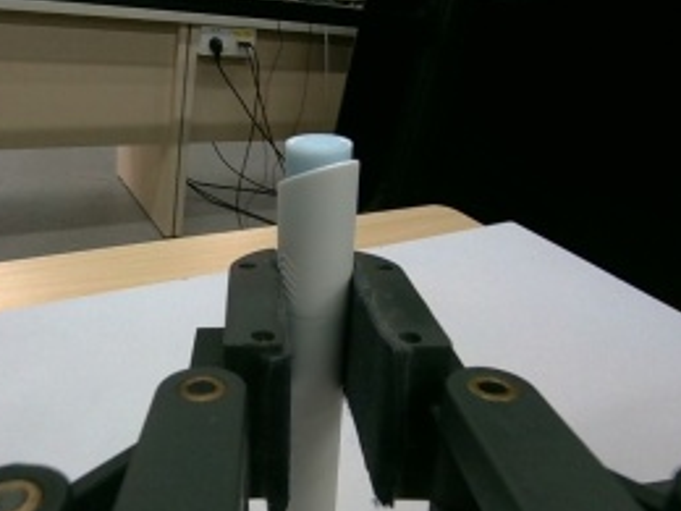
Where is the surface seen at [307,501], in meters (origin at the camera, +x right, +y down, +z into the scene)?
(-0.007, 0.050, 0.114)

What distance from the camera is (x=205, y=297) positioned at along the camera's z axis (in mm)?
417

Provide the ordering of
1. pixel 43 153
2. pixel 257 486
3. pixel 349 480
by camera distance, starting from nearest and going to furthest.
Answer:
pixel 257 486, pixel 349 480, pixel 43 153

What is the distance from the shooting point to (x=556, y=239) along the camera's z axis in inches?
50.10

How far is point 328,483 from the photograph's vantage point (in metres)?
0.115

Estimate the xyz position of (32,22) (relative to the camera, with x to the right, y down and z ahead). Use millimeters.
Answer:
(-762, -582, 1315)

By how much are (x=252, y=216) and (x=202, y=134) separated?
44.1cm

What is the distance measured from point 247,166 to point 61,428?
1.829 metres

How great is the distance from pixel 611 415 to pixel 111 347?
334mm

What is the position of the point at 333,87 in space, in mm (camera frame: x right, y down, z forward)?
(-25, -547, 1867)

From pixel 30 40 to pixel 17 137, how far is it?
0.854ft

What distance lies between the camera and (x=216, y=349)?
3.42 inches

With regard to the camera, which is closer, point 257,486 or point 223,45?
point 257,486

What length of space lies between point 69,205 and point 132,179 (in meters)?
0.257

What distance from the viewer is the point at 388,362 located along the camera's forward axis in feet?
0.261

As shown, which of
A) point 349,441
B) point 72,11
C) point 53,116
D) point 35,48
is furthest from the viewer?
point 53,116

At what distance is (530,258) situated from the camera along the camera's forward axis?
603mm

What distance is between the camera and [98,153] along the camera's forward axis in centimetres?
238.7

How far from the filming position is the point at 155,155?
1.801m

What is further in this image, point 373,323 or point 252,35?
point 252,35

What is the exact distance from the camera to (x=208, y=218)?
6.559ft

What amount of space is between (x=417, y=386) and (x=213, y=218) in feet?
6.534
